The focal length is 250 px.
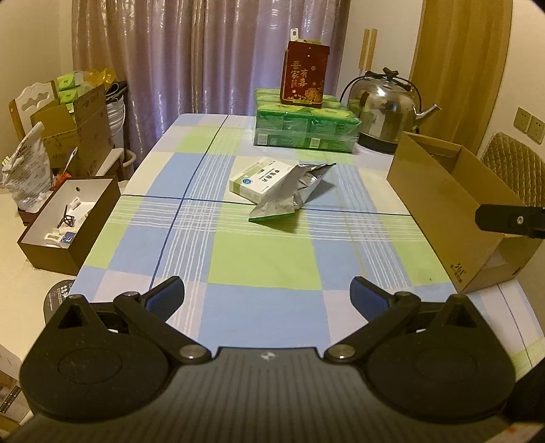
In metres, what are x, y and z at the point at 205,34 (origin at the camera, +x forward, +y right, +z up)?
(1.151, -0.361, 1.058)

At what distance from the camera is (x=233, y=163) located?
542 mm

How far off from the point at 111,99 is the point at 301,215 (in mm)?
1322

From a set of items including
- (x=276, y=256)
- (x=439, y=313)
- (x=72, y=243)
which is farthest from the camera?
(x=72, y=243)

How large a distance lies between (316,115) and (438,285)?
457 mm

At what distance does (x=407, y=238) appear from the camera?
1.351 ft

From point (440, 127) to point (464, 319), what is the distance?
1027mm

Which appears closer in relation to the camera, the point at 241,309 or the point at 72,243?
the point at 241,309

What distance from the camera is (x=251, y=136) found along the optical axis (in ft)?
2.144

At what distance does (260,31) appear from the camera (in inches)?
48.15

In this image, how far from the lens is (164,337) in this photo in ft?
0.215

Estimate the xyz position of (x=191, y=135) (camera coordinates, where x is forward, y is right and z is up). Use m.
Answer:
(0.633, -0.206, 0.223)

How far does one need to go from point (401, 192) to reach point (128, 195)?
0.557 metres

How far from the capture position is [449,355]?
0.048m

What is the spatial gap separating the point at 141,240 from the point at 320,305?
27.2 cm

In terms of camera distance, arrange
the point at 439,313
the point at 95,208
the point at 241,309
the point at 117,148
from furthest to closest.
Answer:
the point at 117,148 > the point at 95,208 > the point at 241,309 > the point at 439,313

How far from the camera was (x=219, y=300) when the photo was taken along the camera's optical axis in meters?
0.293

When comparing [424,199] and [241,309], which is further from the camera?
[424,199]

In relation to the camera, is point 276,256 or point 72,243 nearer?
point 276,256

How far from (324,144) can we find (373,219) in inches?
10.39

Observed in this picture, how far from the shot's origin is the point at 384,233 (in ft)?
1.369

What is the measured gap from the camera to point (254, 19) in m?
1.168

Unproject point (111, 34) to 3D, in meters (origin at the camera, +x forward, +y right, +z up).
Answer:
(1.073, -1.007, 1.178)
